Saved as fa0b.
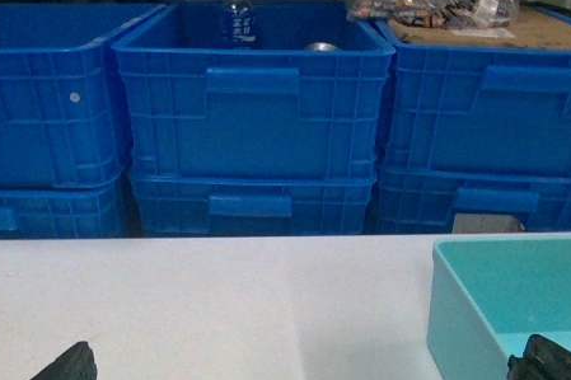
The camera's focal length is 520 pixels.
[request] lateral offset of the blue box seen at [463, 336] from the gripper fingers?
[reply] 133 mm to the right
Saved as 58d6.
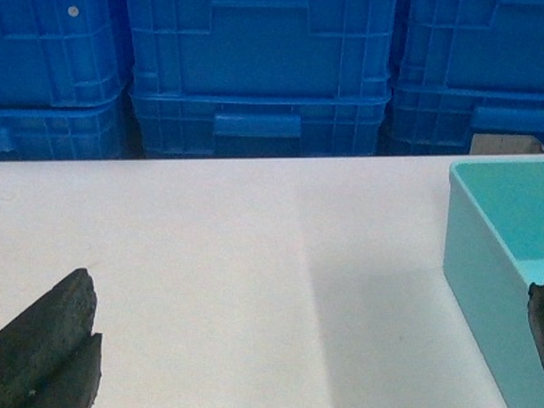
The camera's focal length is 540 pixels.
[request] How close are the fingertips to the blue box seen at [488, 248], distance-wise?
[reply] approximately 286 mm
